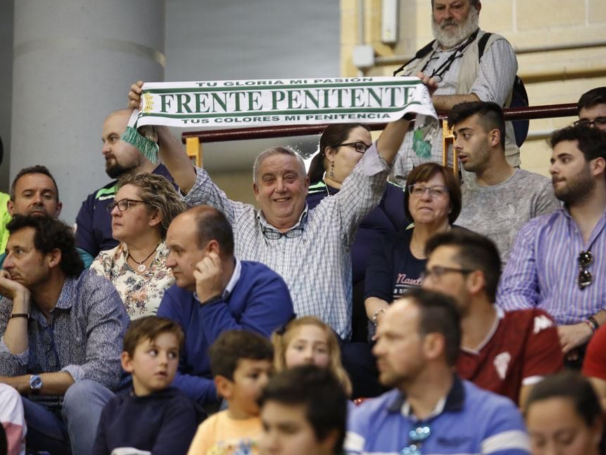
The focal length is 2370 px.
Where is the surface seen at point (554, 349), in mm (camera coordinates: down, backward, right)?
(390, -7592, 805)

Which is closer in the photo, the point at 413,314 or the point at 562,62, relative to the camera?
the point at 413,314

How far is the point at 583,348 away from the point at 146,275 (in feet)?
8.48

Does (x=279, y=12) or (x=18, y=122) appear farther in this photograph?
(x=279, y=12)

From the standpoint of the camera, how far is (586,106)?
11640mm

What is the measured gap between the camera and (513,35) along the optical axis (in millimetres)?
16039

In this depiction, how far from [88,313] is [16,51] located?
587cm

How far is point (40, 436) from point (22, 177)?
335cm

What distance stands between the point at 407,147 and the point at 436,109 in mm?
557

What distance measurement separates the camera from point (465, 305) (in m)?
7.66

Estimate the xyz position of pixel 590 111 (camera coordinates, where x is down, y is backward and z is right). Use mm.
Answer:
(-565, -11593, 1407)

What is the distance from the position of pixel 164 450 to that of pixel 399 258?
2.39m

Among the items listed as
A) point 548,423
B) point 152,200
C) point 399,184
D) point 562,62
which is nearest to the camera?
point 548,423

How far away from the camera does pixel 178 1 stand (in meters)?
18.9

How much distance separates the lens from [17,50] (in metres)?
15.4

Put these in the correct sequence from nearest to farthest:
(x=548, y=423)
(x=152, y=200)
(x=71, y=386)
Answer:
(x=548, y=423), (x=71, y=386), (x=152, y=200)

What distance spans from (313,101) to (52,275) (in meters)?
1.40

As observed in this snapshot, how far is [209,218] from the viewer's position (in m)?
9.70

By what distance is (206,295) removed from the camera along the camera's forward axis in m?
9.31

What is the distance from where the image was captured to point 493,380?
7.58 metres

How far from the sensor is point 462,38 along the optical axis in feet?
42.9

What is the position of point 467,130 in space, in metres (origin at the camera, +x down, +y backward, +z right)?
(-0.46, -11.16, 0.77)

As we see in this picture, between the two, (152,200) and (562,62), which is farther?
(562,62)
